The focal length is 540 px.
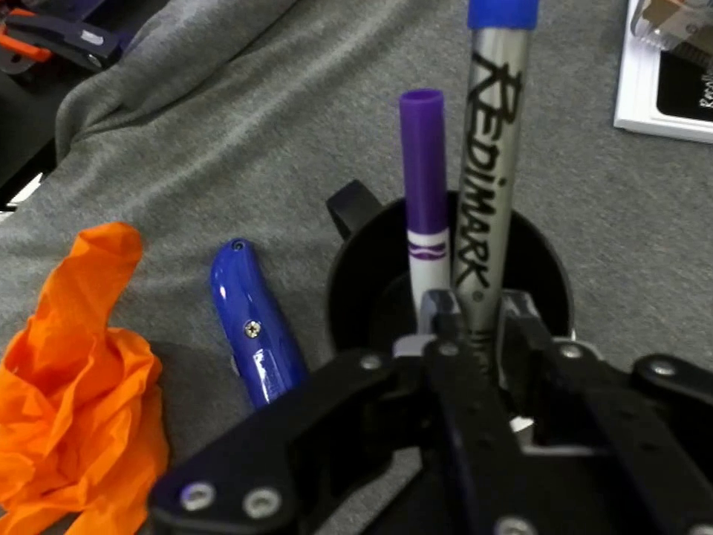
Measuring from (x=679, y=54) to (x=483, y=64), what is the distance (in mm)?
246

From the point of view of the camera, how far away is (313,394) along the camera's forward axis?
0.109m

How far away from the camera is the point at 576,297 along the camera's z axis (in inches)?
11.87

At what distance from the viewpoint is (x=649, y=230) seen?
0.307 m

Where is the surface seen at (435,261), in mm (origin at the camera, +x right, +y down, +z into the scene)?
(28, -2, 193)

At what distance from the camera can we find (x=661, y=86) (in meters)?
0.316

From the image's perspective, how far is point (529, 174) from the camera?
32.6 centimetres

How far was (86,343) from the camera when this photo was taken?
26.8cm

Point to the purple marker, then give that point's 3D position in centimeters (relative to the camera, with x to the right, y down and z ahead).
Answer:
(425, 163), at (2.2, -3.3, 17.2)

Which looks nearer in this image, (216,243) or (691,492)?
(691,492)

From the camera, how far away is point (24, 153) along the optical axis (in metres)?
0.370

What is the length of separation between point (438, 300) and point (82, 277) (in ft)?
0.595

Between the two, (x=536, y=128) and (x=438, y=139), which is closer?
(x=438, y=139)

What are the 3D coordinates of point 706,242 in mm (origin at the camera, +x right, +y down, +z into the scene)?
(200, -14, 302)

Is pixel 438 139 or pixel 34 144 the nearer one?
pixel 438 139

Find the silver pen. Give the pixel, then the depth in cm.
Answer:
(490, 159), 14.5 cm

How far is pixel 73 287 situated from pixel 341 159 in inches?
6.58

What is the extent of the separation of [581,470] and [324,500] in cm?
4.7

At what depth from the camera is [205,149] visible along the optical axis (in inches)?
14.12
